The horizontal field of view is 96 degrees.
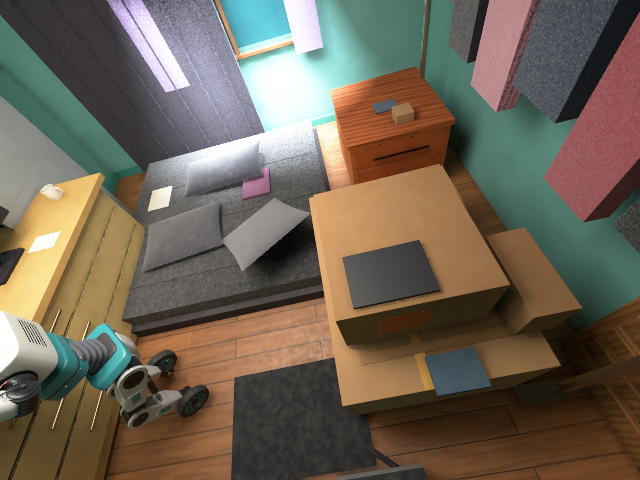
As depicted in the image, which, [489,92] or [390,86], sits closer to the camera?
[489,92]

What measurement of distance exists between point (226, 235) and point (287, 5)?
202.0 centimetres

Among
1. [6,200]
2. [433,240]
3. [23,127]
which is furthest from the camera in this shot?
[23,127]

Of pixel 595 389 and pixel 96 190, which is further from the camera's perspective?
pixel 96 190

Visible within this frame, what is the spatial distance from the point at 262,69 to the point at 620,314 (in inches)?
129.21

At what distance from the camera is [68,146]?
3.128 metres

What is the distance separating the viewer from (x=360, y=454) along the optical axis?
163.2cm

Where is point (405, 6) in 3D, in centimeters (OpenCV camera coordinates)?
(79.5, -217.0, 269.5)

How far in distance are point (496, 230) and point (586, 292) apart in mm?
751

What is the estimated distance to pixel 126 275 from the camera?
232.5 centimetres

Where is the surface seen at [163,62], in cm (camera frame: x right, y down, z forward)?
(-144.2, -163.6, 267.2)

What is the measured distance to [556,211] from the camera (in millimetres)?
1697

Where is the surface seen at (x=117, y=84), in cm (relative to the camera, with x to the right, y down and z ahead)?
(-193.1, -148.3, 276.5)

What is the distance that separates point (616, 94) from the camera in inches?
35.10

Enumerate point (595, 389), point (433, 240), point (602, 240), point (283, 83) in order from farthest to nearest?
point (283, 83), point (595, 389), point (602, 240), point (433, 240)

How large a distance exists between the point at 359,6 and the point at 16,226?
10.789 feet

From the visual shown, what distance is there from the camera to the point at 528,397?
1617 mm

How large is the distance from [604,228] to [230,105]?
3176 millimetres

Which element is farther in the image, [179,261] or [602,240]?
[179,261]

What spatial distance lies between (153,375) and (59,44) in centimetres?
283.7

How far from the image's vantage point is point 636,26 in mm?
798

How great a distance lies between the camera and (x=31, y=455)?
1446 millimetres

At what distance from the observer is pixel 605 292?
1492 millimetres
